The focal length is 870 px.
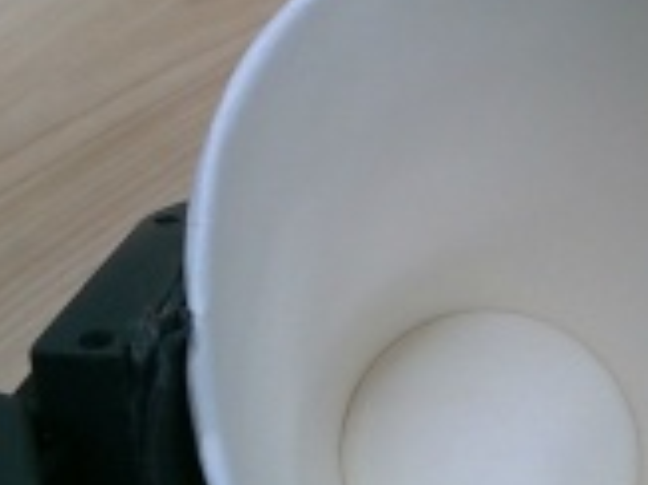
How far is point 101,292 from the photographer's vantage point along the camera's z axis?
0.263 feet

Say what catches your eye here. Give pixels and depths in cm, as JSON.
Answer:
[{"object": "white paper cup", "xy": [542, 343], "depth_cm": 15.0}]

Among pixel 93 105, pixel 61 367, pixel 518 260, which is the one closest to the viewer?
pixel 61 367

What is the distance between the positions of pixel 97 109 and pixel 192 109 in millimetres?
22

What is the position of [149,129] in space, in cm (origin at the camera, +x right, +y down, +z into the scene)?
(-4.1, -2.7, 21.3)

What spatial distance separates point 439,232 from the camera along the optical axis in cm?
13.3

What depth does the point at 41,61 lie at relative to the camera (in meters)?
0.220

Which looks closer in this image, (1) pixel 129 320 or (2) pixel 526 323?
(1) pixel 129 320

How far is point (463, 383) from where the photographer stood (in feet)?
0.490

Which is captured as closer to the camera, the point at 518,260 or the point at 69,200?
the point at 518,260

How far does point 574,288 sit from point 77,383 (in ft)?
0.296

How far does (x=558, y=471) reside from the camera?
135 mm

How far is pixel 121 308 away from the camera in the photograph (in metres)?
0.077

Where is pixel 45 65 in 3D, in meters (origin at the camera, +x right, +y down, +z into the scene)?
(-0.067, -0.043, 0.219)

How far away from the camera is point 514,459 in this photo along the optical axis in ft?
0.453

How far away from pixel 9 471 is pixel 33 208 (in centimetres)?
14.5

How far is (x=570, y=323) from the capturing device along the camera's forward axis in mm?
146
